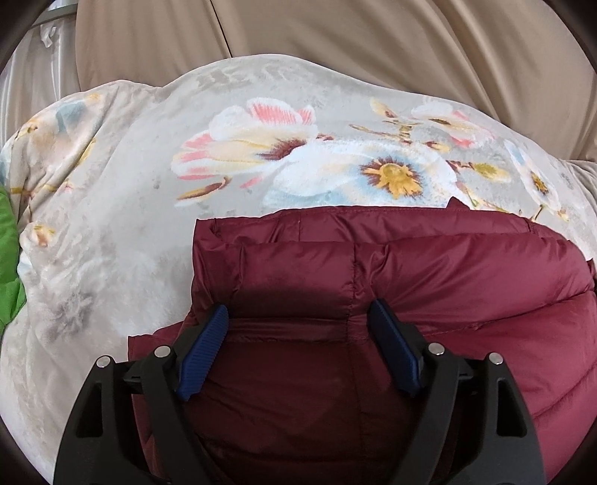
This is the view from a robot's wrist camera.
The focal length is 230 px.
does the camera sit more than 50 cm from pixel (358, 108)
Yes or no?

No.

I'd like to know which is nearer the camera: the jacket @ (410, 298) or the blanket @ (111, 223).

The jacket.

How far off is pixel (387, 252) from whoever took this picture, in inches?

4.3 in.

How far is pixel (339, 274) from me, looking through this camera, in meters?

0.106 m.

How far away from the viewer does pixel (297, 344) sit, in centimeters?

10.8 cm.

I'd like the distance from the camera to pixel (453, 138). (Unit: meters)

0.251 m.

